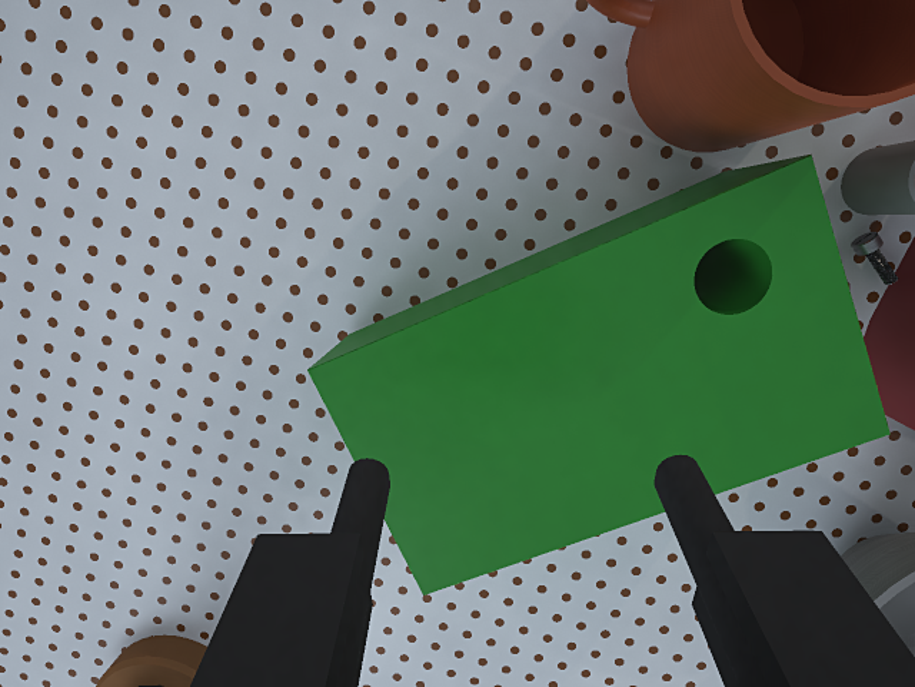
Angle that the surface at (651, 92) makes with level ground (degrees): 90°
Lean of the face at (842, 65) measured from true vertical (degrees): 0°
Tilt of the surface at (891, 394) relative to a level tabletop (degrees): 90°
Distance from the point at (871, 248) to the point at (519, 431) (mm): 193 mm
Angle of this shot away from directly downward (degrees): 14°
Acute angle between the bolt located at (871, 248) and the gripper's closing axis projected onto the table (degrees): 52°
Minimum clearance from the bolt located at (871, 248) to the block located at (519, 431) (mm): 43 mm
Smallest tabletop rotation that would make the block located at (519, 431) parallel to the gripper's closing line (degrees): 22°
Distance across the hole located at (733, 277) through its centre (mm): 29 mm
